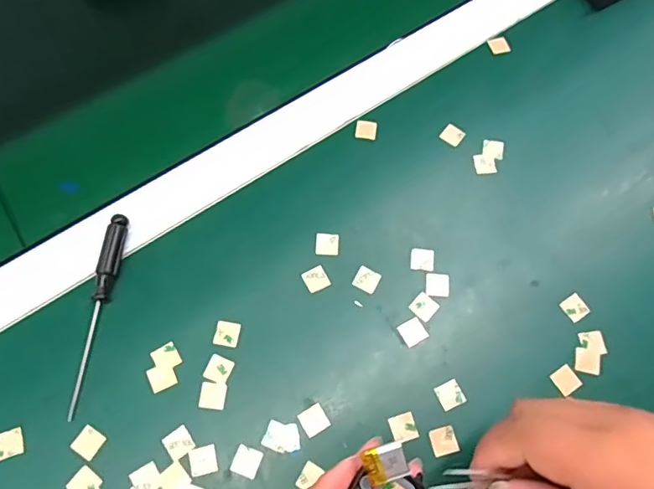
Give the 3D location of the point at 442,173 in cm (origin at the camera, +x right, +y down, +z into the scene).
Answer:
(8.7, -5.3, 38.5)

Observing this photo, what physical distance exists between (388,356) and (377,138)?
0.166 m

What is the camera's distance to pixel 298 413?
31.8 centimetres

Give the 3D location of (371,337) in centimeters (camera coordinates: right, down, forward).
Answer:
(3.0, 6.2, 33.7)

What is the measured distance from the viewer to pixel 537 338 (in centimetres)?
34.0

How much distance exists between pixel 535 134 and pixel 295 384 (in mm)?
259

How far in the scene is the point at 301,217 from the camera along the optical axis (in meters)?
0.365

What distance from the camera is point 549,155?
390mm

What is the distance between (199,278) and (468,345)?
0.184 meters

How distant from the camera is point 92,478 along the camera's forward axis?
11.92 inches

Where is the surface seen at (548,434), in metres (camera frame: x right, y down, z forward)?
(0.098, 0.084, 0.226)

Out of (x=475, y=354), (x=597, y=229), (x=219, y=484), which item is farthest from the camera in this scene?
(x=597, y=229)

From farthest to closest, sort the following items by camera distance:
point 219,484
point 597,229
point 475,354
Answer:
point 597,229, point 475,354, point 219,484

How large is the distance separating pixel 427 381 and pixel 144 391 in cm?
17.9

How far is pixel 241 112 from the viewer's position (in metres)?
0.411

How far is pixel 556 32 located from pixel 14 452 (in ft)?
1.654

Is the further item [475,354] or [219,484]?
[475,354]

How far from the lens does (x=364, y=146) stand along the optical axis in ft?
1.281

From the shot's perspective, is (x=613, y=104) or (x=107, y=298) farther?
(x=613, y=104)

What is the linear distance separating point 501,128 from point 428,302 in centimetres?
15.3

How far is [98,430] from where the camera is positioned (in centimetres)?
31.2

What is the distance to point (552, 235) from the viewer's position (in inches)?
14.46

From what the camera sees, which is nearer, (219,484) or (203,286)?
(219,484)
